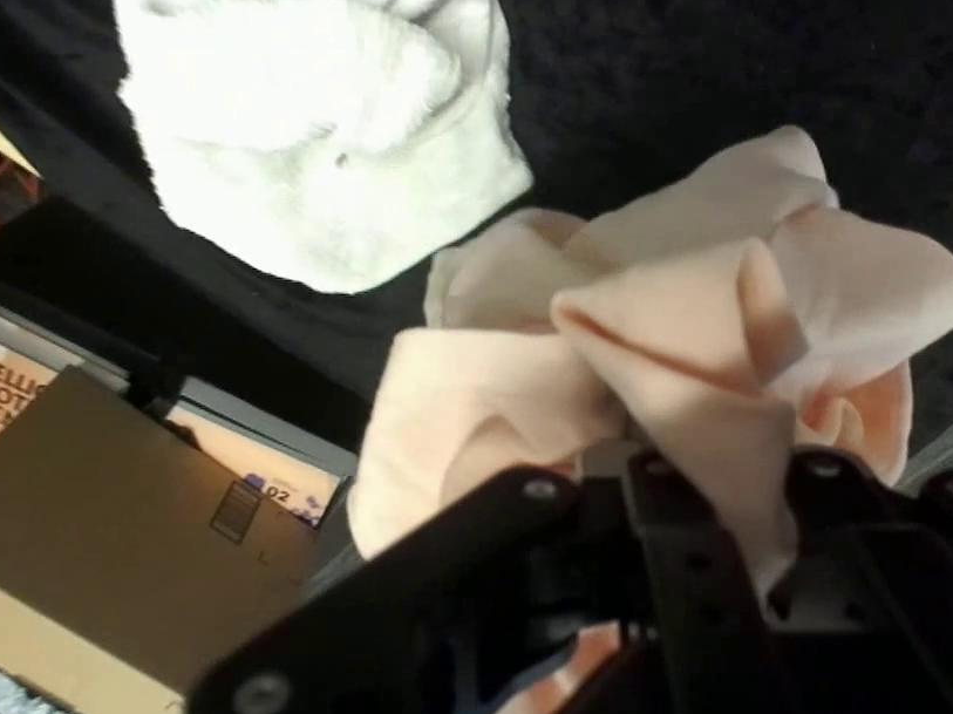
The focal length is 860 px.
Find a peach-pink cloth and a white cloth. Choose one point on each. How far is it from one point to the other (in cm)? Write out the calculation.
Peach-pink cloth: pixel (717, 314), depth: about 14.7 cm
White cloth: pixel (312, 27), depth: about 35.4 cm
Offset across the image: about 17.0 cm
Depth offset = 35.4 - 14.7 = 20.7 cm
Total distance = sqrt(offset across the image^2 + depth offset^2) = sqrt(17.0^2 + 20.7^2) = 26.8 cm
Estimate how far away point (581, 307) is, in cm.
15.1
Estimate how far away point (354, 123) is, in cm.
37.4
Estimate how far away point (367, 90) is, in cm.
36.6
